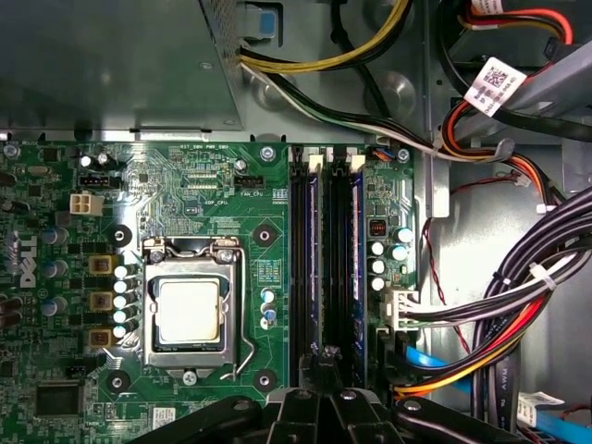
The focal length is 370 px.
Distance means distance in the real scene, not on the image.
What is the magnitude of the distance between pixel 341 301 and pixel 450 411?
0.088 m

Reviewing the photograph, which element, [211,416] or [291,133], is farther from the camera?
[291,133]

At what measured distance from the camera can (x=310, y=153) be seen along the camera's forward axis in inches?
7.72

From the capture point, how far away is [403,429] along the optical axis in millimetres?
100

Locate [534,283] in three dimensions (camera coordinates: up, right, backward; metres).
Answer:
(-0.022, 0.093, -0.142)

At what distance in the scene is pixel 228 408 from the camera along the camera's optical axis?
0.329 feet

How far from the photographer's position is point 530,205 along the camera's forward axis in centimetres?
21.9

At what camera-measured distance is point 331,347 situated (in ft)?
0.577

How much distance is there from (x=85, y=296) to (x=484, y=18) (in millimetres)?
223

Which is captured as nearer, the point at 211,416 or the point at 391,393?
the point at 211,416

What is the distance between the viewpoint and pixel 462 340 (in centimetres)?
20.8

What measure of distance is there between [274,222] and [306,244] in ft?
0.068

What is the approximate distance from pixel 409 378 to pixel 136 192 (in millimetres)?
162

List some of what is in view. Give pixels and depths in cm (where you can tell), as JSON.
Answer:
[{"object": "bundled cables", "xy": [518, 324]}, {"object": "motherboard", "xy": [203, 185], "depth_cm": 19.4}]

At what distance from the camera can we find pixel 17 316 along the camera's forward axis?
186mm

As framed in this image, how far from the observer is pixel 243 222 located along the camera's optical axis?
0.194 meters

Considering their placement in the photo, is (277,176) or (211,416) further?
(277,176)

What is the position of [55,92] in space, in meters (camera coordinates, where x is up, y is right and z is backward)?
(0.056, -0.100, -0.151)
